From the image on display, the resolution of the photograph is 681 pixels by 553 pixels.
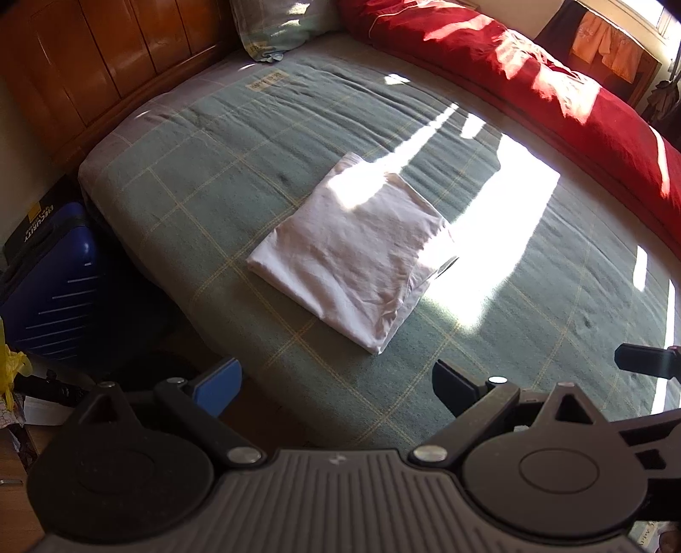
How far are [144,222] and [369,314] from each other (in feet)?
1.418

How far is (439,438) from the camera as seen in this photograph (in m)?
0.065

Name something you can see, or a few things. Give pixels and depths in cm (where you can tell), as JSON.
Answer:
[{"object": "checked pillow", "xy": [280, 25], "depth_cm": 70.8}, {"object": "blue suitcase", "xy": [52, 284]}, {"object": "red duvet", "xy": [533, 72], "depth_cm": 61.8}, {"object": "window", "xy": [644, 10]}, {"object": "white garment", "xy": [353, 252], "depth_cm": 45.4}, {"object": "green checked bedspread", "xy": [204, 178], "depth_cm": 53.6}]

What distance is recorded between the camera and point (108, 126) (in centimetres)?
62.5

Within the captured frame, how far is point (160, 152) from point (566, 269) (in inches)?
33.96

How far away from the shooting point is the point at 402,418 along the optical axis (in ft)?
1.255

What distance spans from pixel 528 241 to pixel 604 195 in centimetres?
38.9

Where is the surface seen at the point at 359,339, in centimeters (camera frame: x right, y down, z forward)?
(2.7, 6.6, 39.9)

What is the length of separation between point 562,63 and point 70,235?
1648mm

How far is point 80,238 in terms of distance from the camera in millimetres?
503

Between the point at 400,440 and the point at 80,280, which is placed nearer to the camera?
the point at 400,440

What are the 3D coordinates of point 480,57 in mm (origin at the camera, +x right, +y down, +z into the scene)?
(398, -640, 650)

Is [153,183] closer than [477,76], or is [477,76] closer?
[153,183]

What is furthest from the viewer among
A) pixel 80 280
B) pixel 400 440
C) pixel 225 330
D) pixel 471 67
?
pixel 471 67

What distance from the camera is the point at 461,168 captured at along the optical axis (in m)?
0.586

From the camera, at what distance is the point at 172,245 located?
0.480 metres

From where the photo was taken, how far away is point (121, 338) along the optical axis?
2.389 feet

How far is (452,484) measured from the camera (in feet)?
0.160
